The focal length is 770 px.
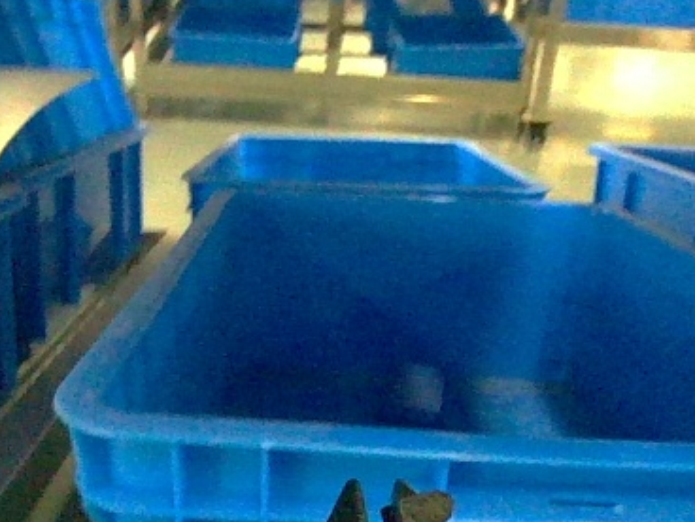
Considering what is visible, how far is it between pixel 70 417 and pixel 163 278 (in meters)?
0.156

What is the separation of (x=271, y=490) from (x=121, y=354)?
0.081 meters

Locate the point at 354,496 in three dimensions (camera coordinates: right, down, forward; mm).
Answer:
(1, 31, 98)

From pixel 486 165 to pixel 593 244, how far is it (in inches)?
11.17

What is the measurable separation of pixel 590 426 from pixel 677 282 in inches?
5.67

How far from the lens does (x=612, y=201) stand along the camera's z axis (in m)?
0.984

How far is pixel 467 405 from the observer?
0.609 meters

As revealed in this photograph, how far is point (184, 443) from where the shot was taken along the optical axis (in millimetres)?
213

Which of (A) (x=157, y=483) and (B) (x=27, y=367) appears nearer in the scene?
(A) (x=157, y=483)

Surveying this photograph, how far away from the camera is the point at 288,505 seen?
0.721 feet

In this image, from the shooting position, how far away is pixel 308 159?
1.042 meters

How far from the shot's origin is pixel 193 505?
21.7 centimetres

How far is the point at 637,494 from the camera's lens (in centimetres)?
22.0

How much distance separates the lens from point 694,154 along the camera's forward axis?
3.399 feet

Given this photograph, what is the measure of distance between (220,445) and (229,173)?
723mm

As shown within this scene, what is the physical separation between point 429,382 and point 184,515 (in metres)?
0.343

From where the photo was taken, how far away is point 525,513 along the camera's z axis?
0.212 meters

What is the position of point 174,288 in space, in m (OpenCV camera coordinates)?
(-0.081, 0.013, 0.355)

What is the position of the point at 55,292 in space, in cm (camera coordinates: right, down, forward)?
(-27.8, 3.0, 71.8)
